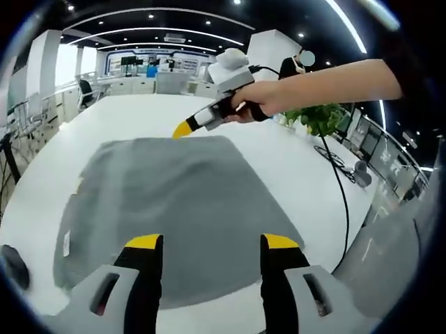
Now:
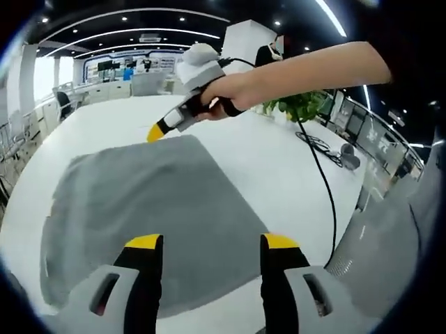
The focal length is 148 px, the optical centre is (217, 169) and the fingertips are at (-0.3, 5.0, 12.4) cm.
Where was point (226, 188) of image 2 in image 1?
[257, 189]
